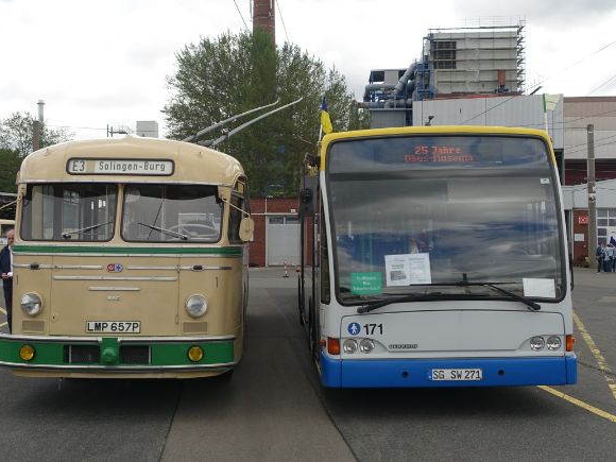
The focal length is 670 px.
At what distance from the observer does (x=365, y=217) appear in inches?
255

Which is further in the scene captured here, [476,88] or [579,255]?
[476,88]

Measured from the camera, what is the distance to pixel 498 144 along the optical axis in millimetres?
6728

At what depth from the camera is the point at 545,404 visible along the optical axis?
7.18 metres

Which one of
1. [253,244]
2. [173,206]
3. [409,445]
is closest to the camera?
[409,445]

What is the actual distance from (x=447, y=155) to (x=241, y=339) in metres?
2.96

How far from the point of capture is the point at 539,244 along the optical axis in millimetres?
6485

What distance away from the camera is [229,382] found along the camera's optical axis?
817cm

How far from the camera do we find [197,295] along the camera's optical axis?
642cm

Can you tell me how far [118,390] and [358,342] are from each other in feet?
10.4

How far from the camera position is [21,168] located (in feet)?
22.1

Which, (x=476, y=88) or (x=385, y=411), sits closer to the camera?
(x=385, y=411)

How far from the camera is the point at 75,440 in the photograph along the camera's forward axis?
5.68m

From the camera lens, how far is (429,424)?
20.7ft

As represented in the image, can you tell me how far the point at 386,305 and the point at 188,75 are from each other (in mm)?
40668

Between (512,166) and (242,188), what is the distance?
9.61ft

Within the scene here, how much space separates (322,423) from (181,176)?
2780 mm

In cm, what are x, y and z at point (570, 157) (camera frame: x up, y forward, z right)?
(678, 6331, 2425)

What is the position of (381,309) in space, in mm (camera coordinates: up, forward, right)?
(-733, 6280, 686)

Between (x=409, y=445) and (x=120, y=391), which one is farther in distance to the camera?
(x=120, y=391)

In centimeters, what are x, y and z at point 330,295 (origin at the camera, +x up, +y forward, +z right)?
(-62, 636, 21)

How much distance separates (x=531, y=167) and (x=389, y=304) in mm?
1983

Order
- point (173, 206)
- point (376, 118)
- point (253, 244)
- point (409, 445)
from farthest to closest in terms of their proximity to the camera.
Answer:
1. point (376, 118)
2. point (253, 244)
3. point (173, 206)
4. point (409, 445)
